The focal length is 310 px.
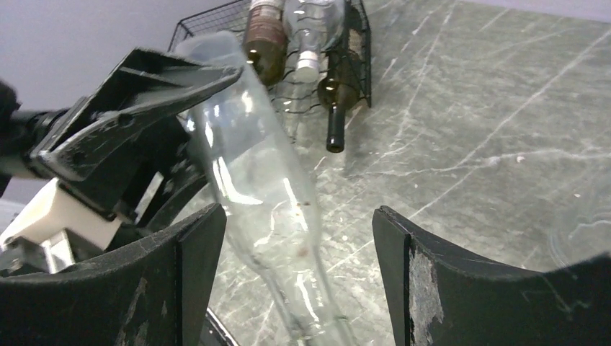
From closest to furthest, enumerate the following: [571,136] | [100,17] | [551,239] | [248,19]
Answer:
1. [551,239]
2. [571,136]
3. [248,19]
4. [100,17]

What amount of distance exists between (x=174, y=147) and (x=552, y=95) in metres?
0.502

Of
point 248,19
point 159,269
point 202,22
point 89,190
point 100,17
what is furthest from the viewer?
point 202,22

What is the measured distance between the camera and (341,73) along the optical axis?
513mm

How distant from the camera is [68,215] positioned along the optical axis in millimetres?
193

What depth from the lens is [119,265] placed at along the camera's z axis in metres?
0.074

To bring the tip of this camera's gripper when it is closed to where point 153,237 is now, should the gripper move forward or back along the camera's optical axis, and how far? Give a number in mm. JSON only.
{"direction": "back", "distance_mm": 49}

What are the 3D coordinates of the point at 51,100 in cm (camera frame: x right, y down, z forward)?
(-55.6, -15.2, 66.2)

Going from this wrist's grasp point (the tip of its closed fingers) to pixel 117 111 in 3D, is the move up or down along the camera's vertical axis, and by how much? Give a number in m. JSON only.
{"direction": "up", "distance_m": 0.058}

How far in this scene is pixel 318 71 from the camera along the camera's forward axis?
1.395 ft

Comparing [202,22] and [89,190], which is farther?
[202,22]

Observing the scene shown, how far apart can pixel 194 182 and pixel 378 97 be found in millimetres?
399

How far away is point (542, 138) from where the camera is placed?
16.69 inches

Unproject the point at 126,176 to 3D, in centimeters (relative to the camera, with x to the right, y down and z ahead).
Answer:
(-13.3, 0.3, 22.3)

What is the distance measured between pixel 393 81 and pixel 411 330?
0.522 metres

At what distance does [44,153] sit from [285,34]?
395mm

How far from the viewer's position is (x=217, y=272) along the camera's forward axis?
1.755ft

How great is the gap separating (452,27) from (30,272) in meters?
0.645

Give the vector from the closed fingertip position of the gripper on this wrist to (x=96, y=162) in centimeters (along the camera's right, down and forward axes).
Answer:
(-12.2, -2.4, 3.5)

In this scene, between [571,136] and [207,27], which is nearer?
[571,136]

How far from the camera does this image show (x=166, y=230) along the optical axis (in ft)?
0.356

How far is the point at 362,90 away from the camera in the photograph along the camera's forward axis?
1.736ft

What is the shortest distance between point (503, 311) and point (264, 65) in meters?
0.466

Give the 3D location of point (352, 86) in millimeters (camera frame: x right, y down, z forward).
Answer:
(68, -140, 513)

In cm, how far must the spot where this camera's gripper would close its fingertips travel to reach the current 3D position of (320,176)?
38.7

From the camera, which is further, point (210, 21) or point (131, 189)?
point (210, 21)

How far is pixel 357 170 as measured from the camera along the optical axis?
514 mm
